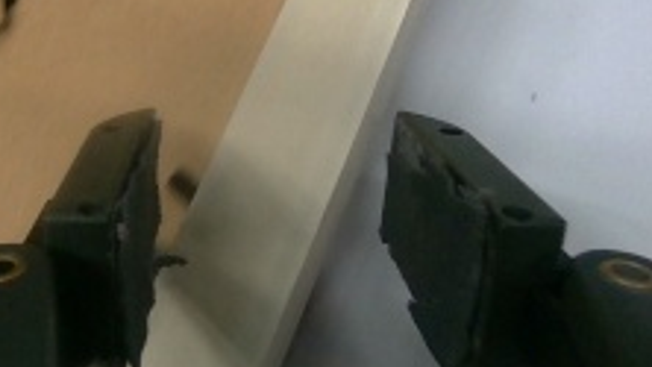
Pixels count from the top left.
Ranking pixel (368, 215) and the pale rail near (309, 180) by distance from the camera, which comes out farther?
Pixel (368, 215).
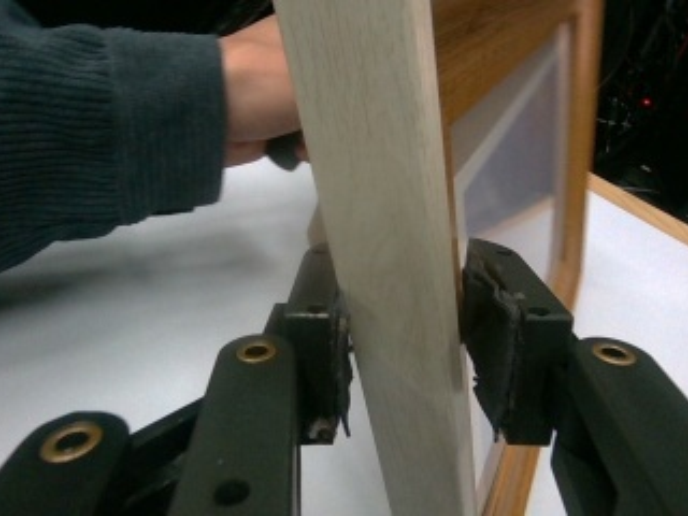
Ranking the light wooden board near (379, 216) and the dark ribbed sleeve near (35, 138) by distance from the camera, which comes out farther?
The dark ribbed sleeve.
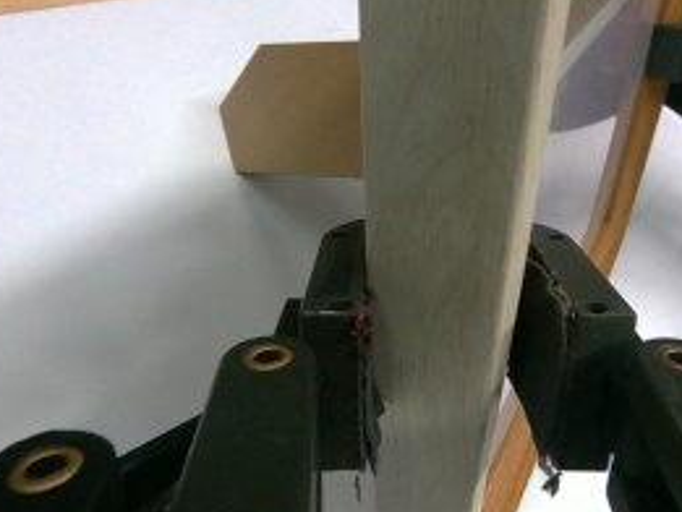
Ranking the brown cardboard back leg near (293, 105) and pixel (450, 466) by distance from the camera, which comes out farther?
The brown cardboard back leg near (293, 105).
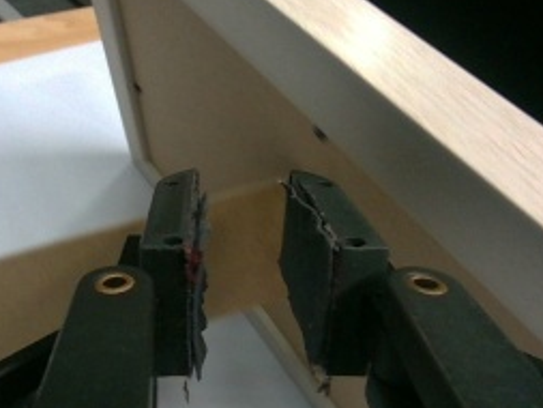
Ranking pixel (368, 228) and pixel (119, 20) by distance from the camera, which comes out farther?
Pixel (119, 20).
